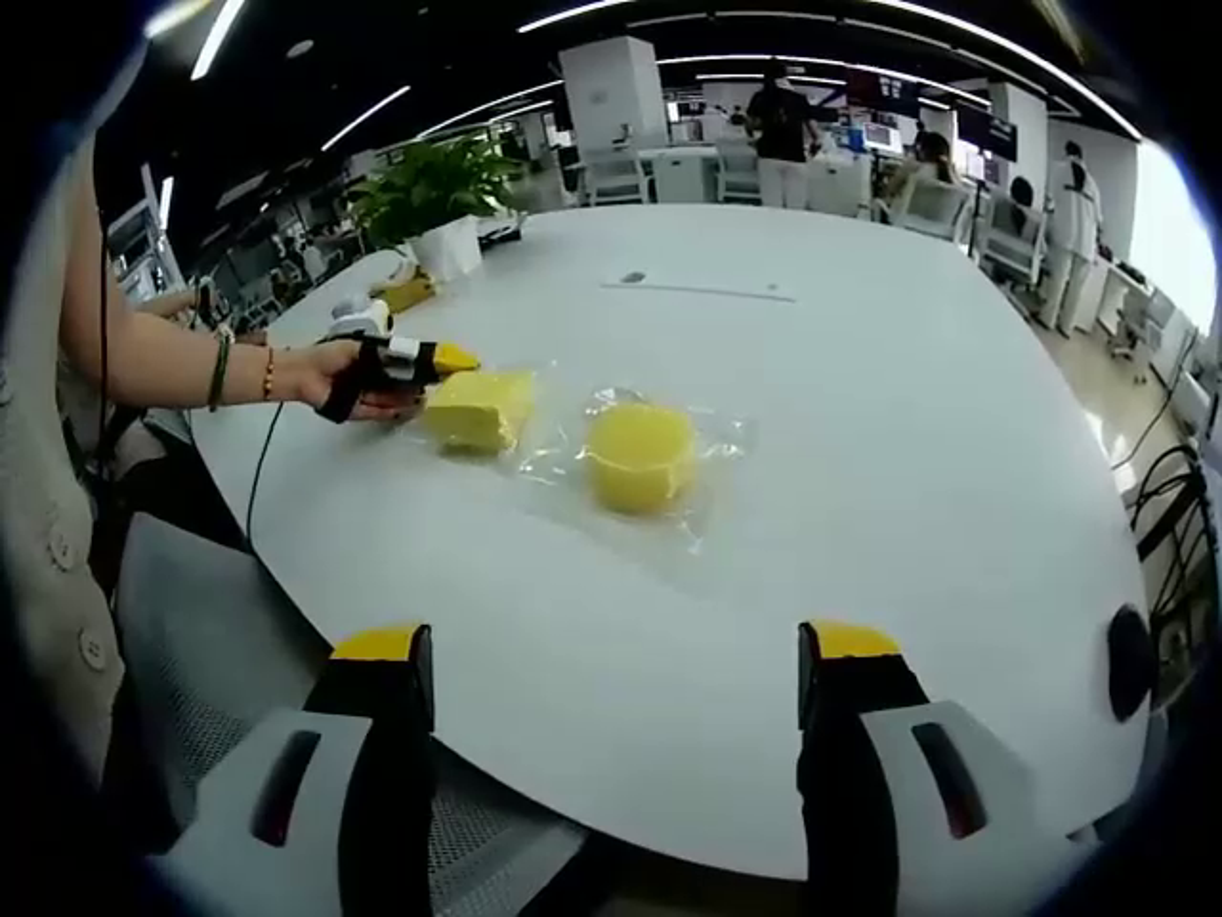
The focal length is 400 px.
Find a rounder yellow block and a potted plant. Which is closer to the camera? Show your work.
Rounder yellow block: pixel (642, 444), depth ≈ 27.2 cm
Potted plant: pixel (430, 199), depth ≈ 60.9 cm
Depths: 27.2 < 60.9
Answer: rounder yellow block
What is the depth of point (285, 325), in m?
1.03
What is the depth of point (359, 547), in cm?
29.6
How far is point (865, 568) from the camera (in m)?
0.21
